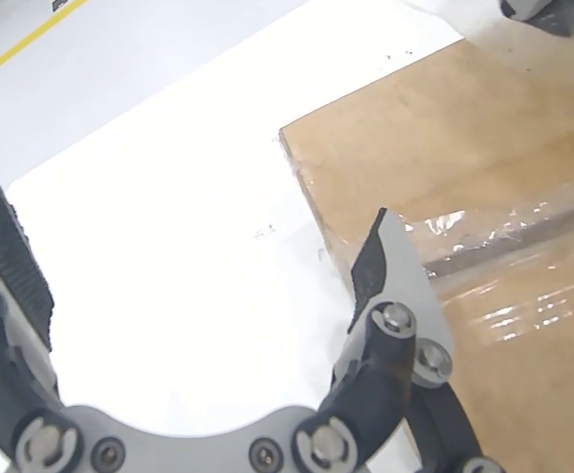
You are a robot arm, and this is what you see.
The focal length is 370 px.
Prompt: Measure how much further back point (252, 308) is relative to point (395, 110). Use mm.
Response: 153 mm

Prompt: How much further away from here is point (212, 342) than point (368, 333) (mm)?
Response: 295 mm

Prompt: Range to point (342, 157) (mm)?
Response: 233 mm

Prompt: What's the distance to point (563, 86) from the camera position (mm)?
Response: 214 mm

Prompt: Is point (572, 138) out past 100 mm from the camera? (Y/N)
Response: Y

